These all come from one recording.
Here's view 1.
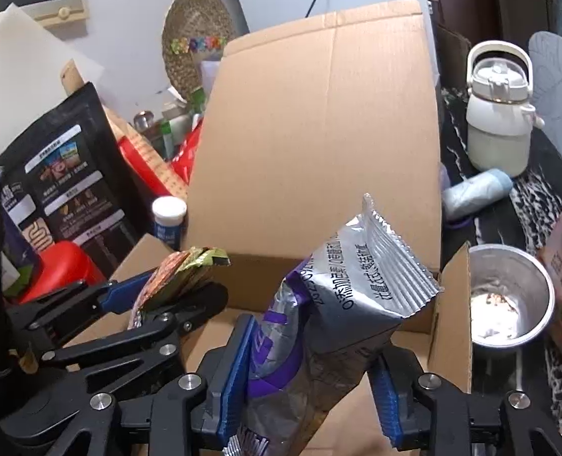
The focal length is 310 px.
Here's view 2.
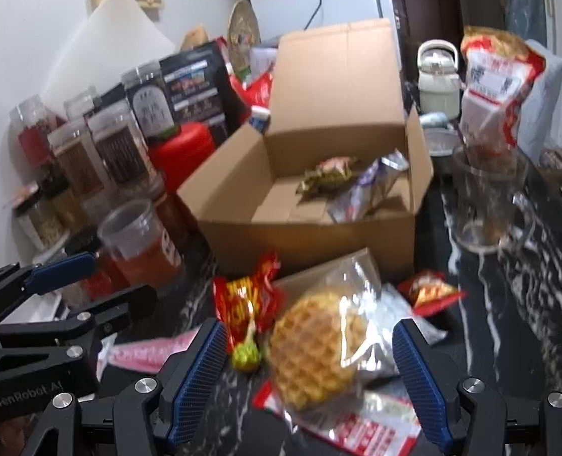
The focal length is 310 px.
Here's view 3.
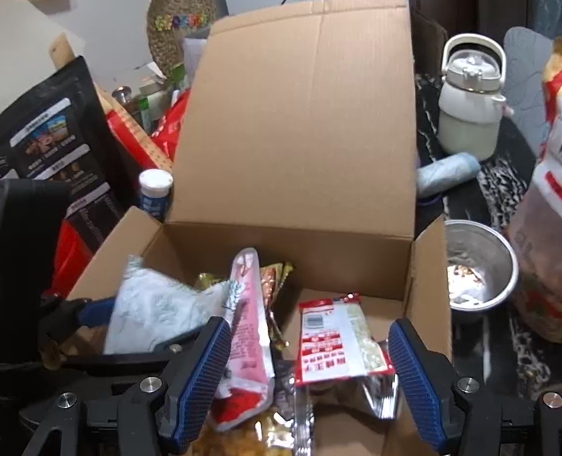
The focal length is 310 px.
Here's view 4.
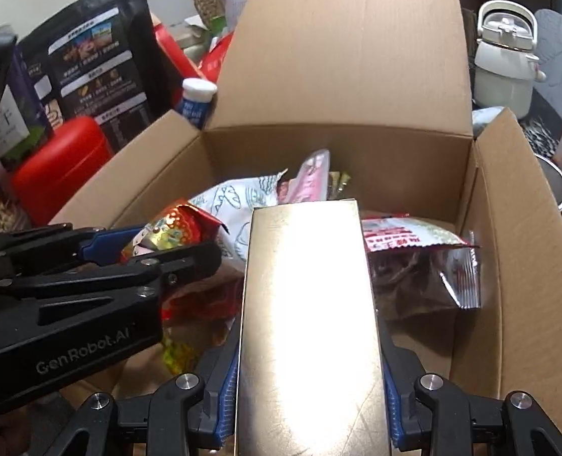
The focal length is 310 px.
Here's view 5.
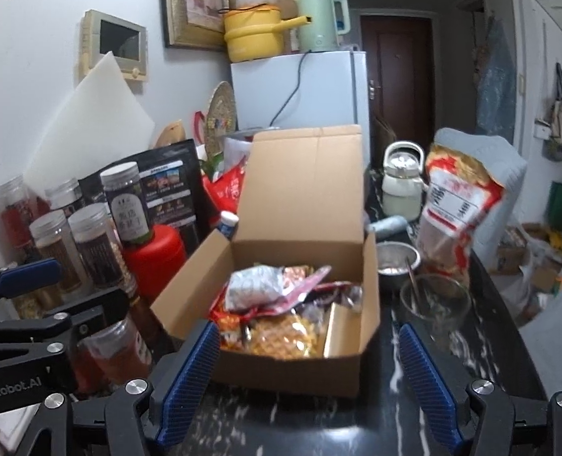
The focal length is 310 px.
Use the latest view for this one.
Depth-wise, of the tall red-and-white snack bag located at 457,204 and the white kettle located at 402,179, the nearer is the tall red-and-white snack bag.
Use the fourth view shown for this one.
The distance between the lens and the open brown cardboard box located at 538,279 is 8.1 centimeters.
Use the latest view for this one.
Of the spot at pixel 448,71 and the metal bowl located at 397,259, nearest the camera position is the metal bowl located at 397,259.
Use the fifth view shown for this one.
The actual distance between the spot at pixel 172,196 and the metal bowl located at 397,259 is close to 42.8 centimeters.
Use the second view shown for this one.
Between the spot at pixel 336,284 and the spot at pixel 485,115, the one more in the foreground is the spot at pixel 336,284.
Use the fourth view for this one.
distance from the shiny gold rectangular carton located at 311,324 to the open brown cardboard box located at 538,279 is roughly 8.3 centimeters
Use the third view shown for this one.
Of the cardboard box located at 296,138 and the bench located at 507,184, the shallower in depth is the cardboard box.
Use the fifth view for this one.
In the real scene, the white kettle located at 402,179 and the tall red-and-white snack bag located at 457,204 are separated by 26.4 centimeters, point to point.
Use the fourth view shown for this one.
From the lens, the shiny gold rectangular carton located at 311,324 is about 9.5 centimeters away.
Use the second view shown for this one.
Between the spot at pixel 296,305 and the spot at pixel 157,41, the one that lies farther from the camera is the spot at pixel 157,41.
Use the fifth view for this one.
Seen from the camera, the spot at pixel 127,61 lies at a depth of 59.6 centimeters.
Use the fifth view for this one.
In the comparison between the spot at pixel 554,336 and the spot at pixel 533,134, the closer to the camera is the spot at pixel 554,336.
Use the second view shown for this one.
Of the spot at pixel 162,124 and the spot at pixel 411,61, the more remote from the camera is the spot at pixel 411,61.
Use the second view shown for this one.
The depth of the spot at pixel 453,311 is 26.3 centimeters.
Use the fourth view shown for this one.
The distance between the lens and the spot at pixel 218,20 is 46.4 centimeters.
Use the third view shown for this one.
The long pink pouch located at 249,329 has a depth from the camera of 22.4 centimeters.
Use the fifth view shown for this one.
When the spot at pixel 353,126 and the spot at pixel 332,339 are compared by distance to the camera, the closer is the spot at pixel 332,339.
